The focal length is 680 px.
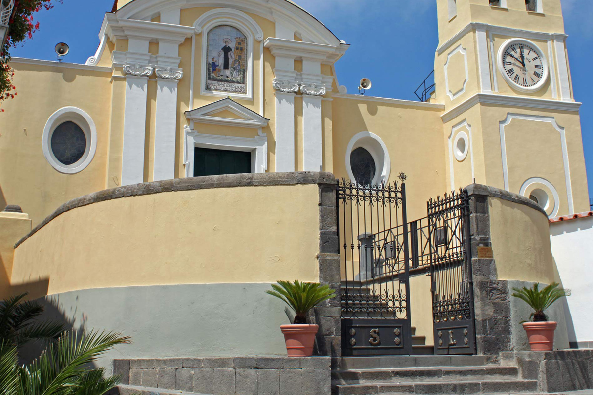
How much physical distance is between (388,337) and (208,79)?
920 centimetres

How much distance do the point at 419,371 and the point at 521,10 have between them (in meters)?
13.0

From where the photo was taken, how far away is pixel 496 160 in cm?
1714

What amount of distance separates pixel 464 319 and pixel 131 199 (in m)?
5.16

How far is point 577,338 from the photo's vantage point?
1473cm

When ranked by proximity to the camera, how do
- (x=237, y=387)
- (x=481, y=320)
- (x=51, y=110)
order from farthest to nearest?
1. (x=51, y=110)
2. (x=481, y=320)
3. (x=237, y=387)

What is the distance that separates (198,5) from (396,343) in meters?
10.6

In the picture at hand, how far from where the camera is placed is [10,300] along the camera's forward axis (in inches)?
412

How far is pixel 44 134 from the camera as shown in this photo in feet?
50.9

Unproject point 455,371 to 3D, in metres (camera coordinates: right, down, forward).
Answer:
(2.14, 2.33, 9.17)

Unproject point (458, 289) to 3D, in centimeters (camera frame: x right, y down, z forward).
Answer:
(245, 140, 1037)

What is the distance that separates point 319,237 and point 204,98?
8.27m

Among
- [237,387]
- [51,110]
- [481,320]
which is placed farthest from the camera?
[51,110]

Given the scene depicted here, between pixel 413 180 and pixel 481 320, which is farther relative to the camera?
pixel 413 180

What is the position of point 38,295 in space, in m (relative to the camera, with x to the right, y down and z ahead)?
(-4.32, 1.63, 11.44)

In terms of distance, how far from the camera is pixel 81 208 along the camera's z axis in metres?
10.3

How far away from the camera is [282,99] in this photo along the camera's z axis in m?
17.0

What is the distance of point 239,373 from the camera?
26.6ft

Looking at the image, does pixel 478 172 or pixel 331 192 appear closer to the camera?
pixel 331 192

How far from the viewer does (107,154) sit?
15695 mm

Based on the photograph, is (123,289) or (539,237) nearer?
(123,289)

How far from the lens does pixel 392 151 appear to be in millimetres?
17922

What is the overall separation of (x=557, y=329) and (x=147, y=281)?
650 centimetres
